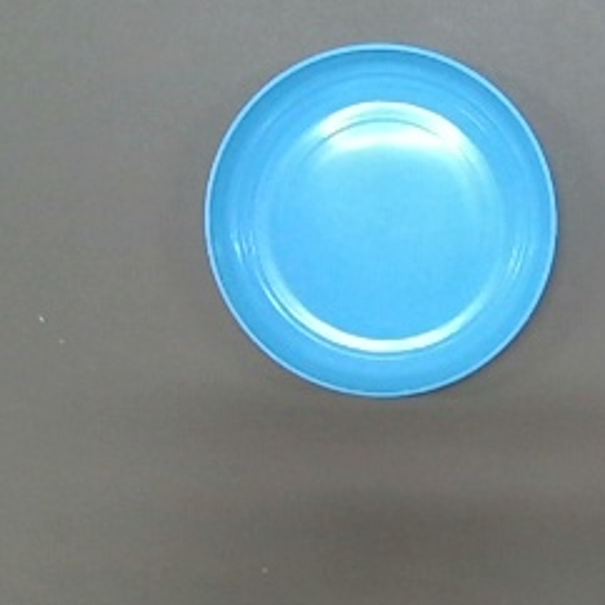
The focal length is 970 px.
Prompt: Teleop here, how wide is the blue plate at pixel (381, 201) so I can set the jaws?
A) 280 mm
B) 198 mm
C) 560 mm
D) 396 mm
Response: B

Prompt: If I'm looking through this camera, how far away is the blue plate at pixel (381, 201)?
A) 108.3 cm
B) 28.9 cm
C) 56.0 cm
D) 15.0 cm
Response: C

